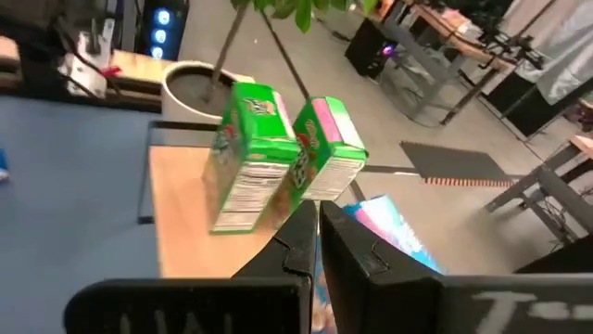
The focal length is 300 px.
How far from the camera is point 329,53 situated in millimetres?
3487

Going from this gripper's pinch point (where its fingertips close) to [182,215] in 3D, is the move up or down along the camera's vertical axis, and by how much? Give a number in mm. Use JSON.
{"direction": "down", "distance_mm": 27}

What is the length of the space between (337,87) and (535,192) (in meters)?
1.913

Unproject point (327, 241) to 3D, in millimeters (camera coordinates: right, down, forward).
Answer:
(10, 22, 89)

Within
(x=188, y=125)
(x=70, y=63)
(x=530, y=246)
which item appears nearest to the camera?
(x=188, y=125)

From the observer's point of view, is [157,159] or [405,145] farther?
[405,145]

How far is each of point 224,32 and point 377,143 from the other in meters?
1.713

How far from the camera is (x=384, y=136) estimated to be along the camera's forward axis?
8.666 feet

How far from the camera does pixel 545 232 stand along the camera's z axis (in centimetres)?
262.4

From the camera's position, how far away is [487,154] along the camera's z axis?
3.300 meters

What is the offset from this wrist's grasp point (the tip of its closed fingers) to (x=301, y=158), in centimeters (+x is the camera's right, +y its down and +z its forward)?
(-0.4, -2.6, 16.8)

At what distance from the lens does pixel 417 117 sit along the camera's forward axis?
3.208 metres

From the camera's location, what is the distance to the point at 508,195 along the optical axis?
241.2 cm

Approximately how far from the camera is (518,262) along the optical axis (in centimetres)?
215.9

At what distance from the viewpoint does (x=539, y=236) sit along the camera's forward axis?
2.542 metres

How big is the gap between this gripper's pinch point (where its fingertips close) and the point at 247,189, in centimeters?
13.4

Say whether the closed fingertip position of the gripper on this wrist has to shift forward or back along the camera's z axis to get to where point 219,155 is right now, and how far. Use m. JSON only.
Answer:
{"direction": "forward", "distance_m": 0.155}

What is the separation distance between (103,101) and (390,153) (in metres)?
2.264

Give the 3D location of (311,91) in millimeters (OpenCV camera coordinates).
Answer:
(154, -663, 2691)

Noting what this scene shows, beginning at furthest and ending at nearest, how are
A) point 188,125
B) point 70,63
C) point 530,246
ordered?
point 530,246
point 70,63
point 188,125

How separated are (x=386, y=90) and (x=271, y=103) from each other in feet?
11.301

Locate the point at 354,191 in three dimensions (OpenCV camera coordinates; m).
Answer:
(0.391, 0.166, 1.973)

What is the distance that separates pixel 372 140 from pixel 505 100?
2987mm

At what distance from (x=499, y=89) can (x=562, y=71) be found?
0.698 meters

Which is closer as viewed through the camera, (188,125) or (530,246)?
(188,125)

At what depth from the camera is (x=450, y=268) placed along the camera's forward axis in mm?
1844

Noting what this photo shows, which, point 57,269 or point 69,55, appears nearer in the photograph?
point 57,269
